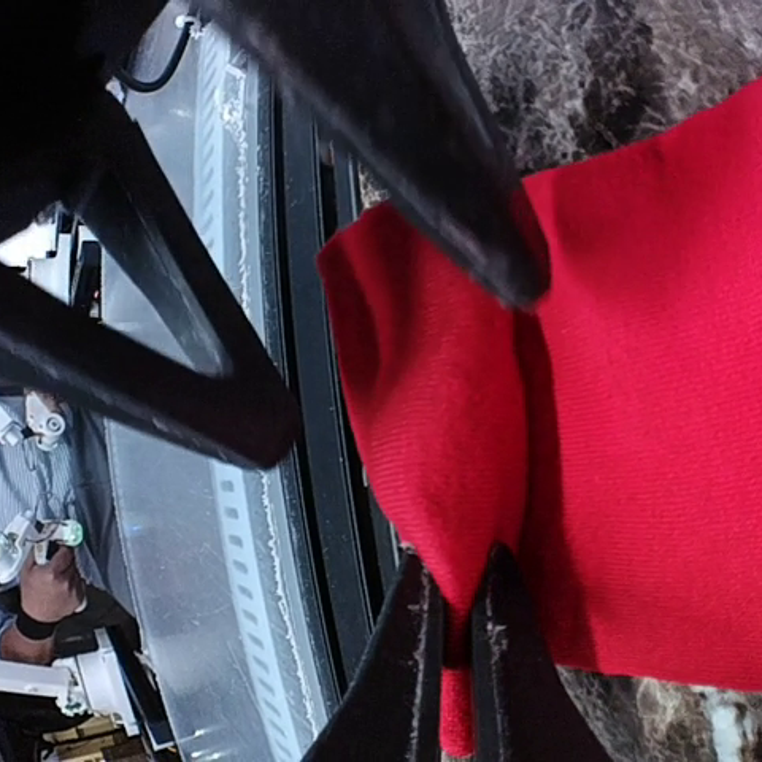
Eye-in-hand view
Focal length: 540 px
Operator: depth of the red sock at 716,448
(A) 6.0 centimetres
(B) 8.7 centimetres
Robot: A
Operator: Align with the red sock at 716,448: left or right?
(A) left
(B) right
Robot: B
